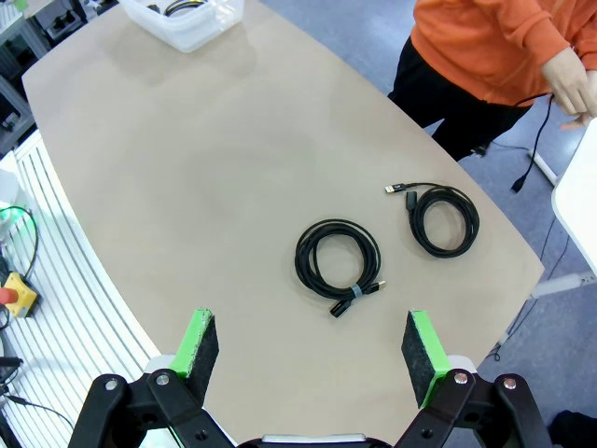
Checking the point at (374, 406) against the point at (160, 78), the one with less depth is the point at (374, 406).
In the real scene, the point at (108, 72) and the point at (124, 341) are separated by 58.9 cm, point to point.
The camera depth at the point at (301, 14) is 189.5 cm.
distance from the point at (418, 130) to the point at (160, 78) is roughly 52.7 cm
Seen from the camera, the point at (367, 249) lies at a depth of 51.0 cm.
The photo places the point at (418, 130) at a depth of 59.0 cm.
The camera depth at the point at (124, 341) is 60.3 cm.
